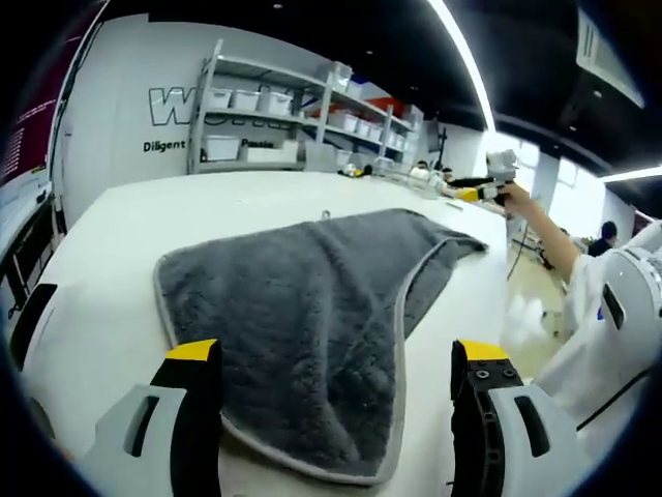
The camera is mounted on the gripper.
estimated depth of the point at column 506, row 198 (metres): 0.397
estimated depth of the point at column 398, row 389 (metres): 0.125
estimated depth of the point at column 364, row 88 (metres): 3.555
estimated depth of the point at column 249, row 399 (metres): 0.111
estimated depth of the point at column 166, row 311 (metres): 0.154
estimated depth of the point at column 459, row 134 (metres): 4.890
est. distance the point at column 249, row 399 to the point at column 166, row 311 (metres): 0.118
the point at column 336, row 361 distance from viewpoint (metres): 0.150
